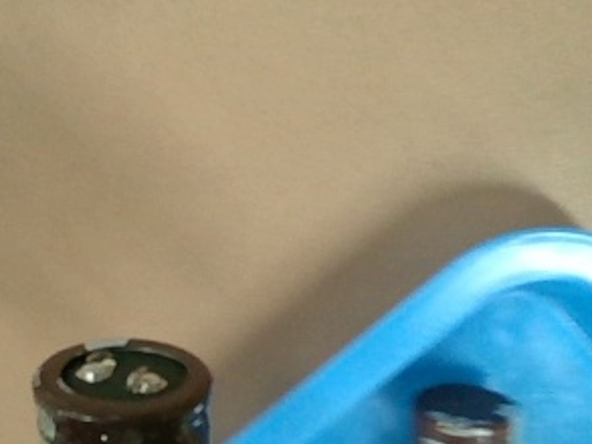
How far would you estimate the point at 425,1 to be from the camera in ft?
0.75

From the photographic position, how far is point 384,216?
0.24 meters

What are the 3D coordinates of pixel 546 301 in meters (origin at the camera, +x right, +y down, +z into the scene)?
(0.073, 0.024, 0.246)

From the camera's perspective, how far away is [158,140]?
23.4 centimetres

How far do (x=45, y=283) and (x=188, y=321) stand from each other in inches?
1.88

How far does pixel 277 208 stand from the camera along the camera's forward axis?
23.9cm

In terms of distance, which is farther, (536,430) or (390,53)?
(536,430)

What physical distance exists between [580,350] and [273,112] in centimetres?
11.7

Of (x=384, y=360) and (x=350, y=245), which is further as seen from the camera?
(x=350, y=245)

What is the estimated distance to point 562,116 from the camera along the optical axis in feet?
0.77

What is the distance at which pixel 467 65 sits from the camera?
232mm

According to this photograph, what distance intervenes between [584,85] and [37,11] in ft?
0.52

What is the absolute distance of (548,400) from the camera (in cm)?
25.3

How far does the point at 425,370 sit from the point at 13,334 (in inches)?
5.19

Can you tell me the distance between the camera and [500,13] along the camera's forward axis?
0.23 metres

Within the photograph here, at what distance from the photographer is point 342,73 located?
232mm

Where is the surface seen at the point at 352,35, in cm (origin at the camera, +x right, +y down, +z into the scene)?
(1.5, -5.3, 22.9)

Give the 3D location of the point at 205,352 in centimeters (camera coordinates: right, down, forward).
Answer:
(-2.9, 4.2, 24.9)

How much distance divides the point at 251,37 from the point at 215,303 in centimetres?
8.2

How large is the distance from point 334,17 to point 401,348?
3.73 inches
